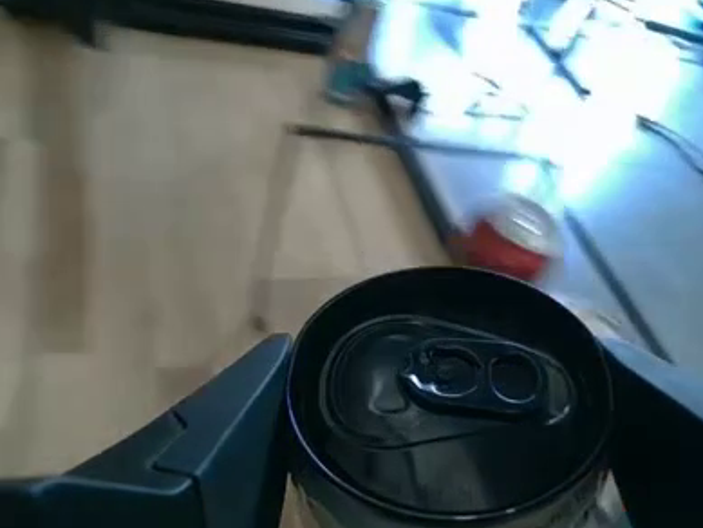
At what distance from the camera does the point at (467, 235) appear? Measure in millimeters. -> 390 mm.
Which is closer: the point at (102, 290), the point at (628, 355)? -> The point at (628, 355).
If I'm looking through this camera, how far away is the slim pale can at (449, 420)? Measure in millimeters. -> 90 mm.
